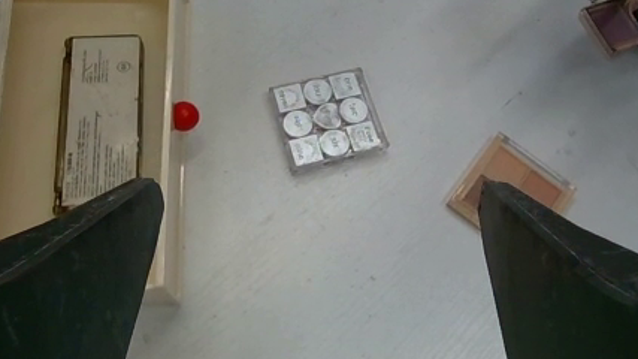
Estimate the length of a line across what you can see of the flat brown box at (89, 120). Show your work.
True span ≈ 5.1 cm
Opposite edges: (61, 119), (140, 124)
Apparent span = √((140 − 61)² + (124 − 119)²) = 79 px
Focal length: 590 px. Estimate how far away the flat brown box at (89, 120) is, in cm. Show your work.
Depth = focal length × true span / apparent span = 590 × 5.1 / 79 = 38.1 cm
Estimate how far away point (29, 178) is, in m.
0.376
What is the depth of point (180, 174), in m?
0.384
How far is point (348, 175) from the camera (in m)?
0.409
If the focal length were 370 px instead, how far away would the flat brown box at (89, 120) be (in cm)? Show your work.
Depth = focal length × true span / apparent span = 370 × 5.1 / 79 = 23.9 cm
